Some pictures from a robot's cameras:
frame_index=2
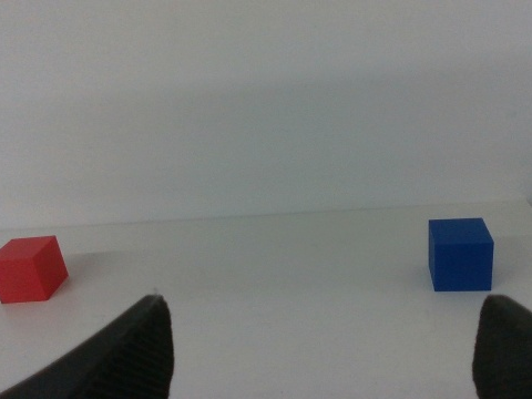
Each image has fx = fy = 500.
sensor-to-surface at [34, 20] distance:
62 centimeters
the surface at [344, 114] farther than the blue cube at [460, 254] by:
17 centimeters
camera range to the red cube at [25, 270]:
52 centimeters
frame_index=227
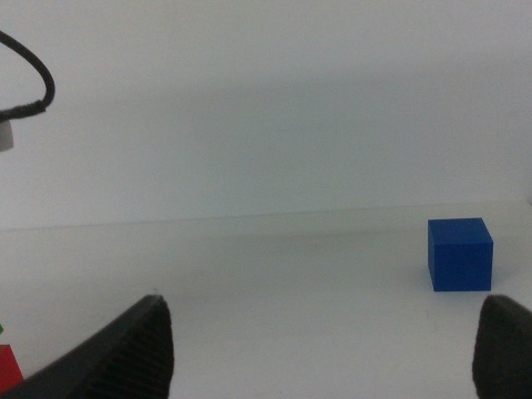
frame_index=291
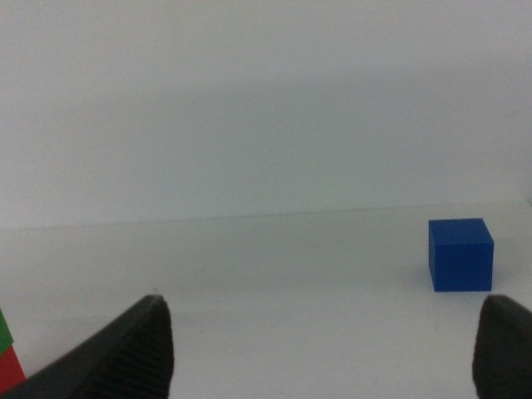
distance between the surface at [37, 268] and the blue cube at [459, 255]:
47 centimeters
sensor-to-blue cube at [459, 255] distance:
44 centimeters
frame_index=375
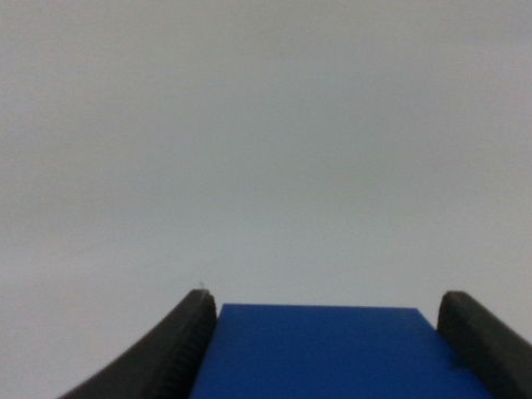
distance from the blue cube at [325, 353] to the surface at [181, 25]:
24 centimeters
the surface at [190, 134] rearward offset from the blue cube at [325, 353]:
19 centimeters
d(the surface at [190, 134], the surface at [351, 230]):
11 centimeters
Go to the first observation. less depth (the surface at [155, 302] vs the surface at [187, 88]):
the surface at [155, 302]
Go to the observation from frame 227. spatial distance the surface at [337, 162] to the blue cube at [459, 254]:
23 centimeters
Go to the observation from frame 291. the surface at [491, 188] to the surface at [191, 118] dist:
39 centimeters
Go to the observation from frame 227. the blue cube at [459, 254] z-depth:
44 centimeters
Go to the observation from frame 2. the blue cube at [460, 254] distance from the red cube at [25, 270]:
42 centimeters
